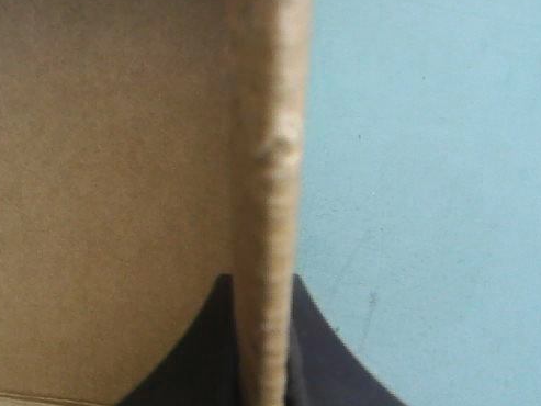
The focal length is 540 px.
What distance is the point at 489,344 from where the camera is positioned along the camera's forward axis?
43.1cm

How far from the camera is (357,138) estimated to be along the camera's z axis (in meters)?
0.49

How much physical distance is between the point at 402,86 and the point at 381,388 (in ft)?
1.51

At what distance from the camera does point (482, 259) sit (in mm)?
453

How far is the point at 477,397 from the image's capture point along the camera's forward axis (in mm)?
418

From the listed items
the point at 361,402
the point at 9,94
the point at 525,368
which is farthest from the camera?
the point at 525,368

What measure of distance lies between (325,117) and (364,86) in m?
0.05

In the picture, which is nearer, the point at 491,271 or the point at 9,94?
the point at 9,94

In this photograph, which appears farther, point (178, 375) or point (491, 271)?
point (491, 271)

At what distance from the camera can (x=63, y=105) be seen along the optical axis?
15.0 cm

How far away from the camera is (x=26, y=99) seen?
0.15 m

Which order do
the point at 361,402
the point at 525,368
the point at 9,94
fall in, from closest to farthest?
1. the point at 361,402
2. the point at 9,94
3. the point at 525,368

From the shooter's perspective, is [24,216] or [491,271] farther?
[491,271]

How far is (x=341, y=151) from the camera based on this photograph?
0.48 meters

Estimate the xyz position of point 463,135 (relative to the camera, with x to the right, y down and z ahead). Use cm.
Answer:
(17.2, -6.1, 48.9)

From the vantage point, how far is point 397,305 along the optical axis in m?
0.44

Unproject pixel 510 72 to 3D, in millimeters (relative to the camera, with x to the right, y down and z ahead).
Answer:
(224, -122, 511)

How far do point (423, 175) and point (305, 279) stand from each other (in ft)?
0.46

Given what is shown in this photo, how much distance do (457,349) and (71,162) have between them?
1.183 feet

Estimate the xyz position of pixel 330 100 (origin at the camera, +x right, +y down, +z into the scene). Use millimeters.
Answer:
(56, -95, 500)

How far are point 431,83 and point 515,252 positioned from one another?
0.17 m

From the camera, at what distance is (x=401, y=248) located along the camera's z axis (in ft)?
1.49

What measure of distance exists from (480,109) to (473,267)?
148 millimetres
